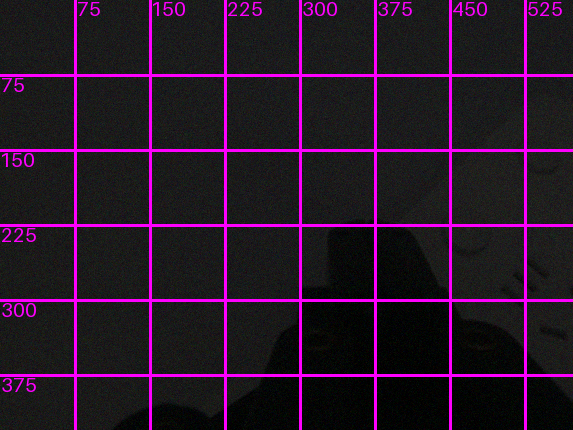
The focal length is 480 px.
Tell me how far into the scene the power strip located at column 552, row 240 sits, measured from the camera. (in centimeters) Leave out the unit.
14
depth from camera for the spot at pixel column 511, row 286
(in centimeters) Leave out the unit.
13
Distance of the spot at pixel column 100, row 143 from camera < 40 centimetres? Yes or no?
Yes
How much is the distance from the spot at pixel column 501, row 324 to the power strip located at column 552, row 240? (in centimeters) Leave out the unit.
3
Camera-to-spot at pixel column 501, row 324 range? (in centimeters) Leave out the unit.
13
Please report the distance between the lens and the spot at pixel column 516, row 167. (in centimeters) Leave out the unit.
15
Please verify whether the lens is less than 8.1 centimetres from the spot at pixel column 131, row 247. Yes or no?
No
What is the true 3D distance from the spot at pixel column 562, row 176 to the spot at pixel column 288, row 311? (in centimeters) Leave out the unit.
10
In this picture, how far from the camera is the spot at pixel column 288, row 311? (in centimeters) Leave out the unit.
16
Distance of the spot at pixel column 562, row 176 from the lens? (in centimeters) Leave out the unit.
15
